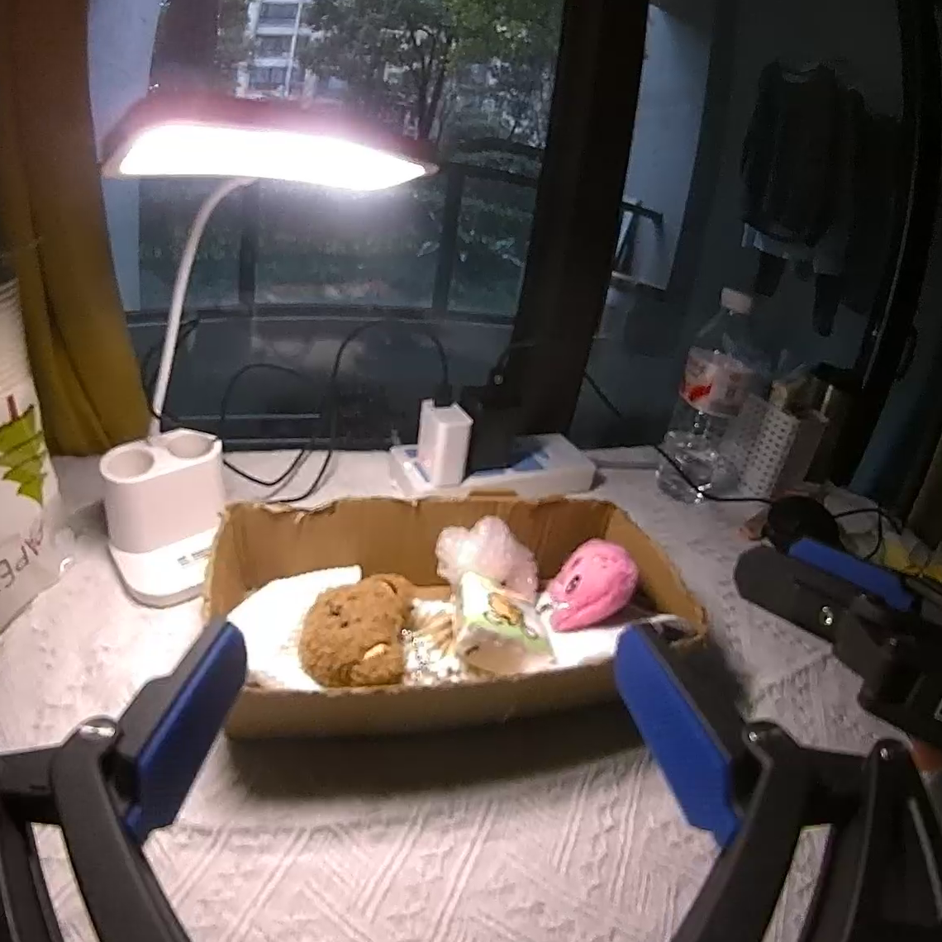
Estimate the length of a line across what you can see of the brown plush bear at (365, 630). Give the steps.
Physical size ≈ 4.8 cm
Edge pixels: (302, 630), (401, 630)
Size in the image = 401 − 302 = 99 px
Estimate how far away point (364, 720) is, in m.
0.217
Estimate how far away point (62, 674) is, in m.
0.227
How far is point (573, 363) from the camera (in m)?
0.549
